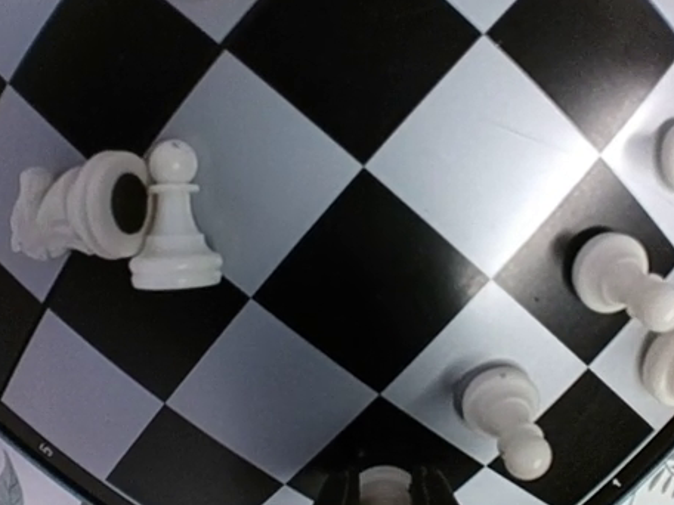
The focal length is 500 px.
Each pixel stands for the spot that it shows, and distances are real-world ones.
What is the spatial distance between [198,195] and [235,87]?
0.065 feet

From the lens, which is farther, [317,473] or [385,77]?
[317,473]

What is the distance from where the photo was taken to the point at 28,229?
8.1 centimetres

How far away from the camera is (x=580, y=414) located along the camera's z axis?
0.324 feet

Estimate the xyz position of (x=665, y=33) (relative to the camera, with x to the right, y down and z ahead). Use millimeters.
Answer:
(64, -43, 77)

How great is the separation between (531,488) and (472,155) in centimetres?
7.9

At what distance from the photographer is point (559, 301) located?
92 millimetres

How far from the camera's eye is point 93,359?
96 mm

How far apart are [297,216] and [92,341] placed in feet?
0.17

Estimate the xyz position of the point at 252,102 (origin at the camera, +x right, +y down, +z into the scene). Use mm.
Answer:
(-15, -25, 83)

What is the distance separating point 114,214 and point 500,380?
0.07 metres

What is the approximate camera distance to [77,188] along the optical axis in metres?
0.07

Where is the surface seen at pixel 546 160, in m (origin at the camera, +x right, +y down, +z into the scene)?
(0.038, -0.017, 0.084)

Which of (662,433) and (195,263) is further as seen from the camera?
(662,433)

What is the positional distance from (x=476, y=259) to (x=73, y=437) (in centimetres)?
9.8

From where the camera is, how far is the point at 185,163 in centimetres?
8.0

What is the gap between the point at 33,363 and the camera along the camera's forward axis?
97 millimetres

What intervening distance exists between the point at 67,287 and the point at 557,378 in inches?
4.02

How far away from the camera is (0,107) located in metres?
0.08

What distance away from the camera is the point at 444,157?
85mm

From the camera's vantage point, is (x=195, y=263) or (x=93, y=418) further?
(x=93, y=418)
